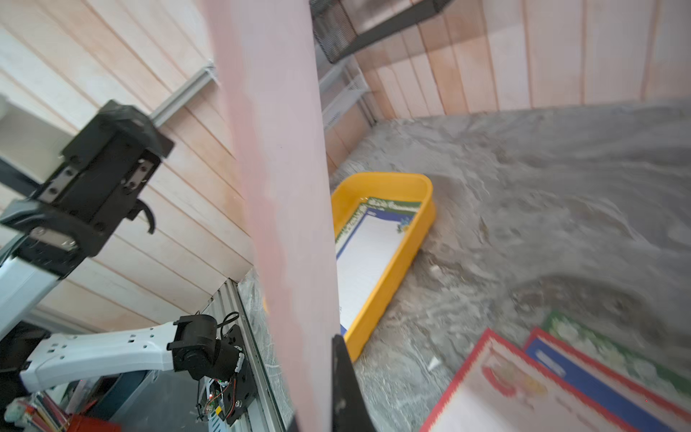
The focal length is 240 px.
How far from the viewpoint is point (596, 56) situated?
1.288 ft

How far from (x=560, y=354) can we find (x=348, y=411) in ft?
1.063

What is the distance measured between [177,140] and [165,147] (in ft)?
1.390

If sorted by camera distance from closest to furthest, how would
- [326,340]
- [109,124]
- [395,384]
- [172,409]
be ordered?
1. [326,340]
2. [109,124]
3. [395,384]
4. [172,409]

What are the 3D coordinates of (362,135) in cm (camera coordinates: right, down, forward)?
(11.2, -26.1, 87.7)

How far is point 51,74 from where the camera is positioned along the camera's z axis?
0.511 meters

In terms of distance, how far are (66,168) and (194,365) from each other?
14.07 inches

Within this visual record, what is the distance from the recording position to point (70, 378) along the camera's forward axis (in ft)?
1.235

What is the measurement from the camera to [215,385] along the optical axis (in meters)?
0.514

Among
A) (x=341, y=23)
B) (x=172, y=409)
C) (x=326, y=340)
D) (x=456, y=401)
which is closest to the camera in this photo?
(x=326, y=340)

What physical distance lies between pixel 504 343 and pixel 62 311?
939 mm

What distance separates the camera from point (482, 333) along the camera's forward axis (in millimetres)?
308

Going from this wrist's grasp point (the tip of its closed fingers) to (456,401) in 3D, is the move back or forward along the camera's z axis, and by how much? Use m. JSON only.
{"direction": "forward", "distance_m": 0.186}

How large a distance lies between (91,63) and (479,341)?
881mm

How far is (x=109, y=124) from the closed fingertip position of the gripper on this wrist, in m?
0.288

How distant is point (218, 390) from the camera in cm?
49.8

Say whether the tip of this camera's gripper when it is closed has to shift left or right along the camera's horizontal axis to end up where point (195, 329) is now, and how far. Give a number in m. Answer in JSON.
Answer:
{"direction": "left", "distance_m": 0.250}

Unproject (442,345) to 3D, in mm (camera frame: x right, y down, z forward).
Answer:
(150, 167, 325)

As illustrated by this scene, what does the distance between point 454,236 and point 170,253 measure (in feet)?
2.368

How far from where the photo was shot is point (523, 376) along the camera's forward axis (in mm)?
262

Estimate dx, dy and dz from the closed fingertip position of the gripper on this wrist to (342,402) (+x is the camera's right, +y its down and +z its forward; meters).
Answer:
(0.002, -0.005, -0.032)

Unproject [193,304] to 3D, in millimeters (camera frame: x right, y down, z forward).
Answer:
(-430, 266, 750)

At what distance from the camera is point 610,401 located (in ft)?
0.724

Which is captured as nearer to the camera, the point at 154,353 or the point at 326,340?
the point at 326,340

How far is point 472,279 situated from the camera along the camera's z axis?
0.357 meters

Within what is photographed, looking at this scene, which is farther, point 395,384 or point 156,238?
point 156,238
